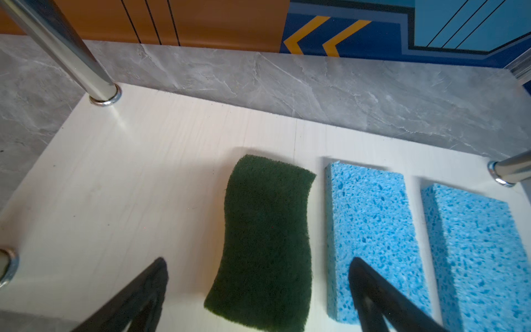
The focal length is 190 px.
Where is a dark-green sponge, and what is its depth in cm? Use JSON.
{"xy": [260, 291], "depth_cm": 12.4}
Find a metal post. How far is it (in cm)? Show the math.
Pixel: (74, 56)
Edges: (51, 56), (76, 33)
Apparent span = √((76 - 51)² + (56 - 33)²) = 34 px
Real span ≈ 2.6 cm
Depth = focal length × real span / apparent span = 190 × 2.6 / 34 = 14.5 cm
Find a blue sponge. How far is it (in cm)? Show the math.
Pixel: (369, 223)
Edges: (327, 245), (415, 233)
Apparent span = √((415 - 327)² + (245 - 233)²) = 89 px
Real span ≈ 7.8 cm
Depth = focal length × real span / apparent span = 190 × 7.8 / 89 = 16.7 cm
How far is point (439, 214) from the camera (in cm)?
17.1
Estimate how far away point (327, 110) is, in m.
0.32
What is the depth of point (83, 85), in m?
0.18
